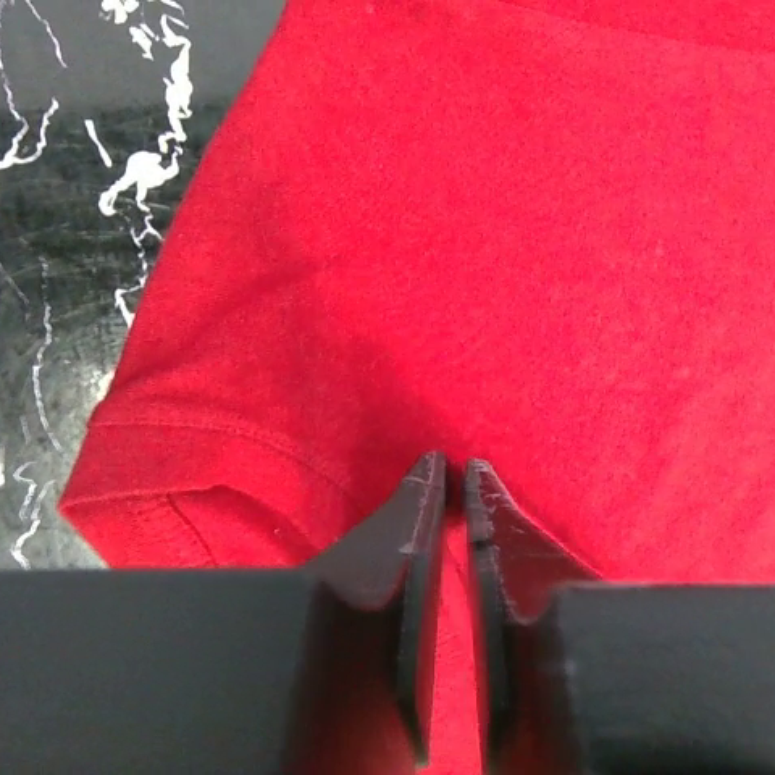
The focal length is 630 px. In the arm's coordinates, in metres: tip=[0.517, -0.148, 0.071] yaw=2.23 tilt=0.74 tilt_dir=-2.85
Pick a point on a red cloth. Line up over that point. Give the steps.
Red cloth: pixel (638, 254)
Spot straight below the gripper: (402, 423)
Offset right in the picture ≈ 0.081 m
Offset up in the picture ≈ 0.054 m
Picture right, in the arm's axes = (cos(yaw), sin(yaw)) = (cos(2.23), sin(2.23)) = (-0.612, 0.790)
Picture up, in the arm's axes = (-sin(yaw), cos(yaw)) = (-0.790, -0.612)
Move = offset right × picture right + offset up × picture up = 0.081 × (-0.612, 0.790) + 0.054 × (-0.790, -0.612) = (-0.092, 0.031) m
Target = tip + move = (0.517, -0.148) + (-0.092, 0.031) = (0.425, -0.117) m
Length of the move = √((-0.092)² + 0.031²) = 0.097 m
Lined up to begin with (within 0.02 m)? 0.097 ≥ 0.02, so no
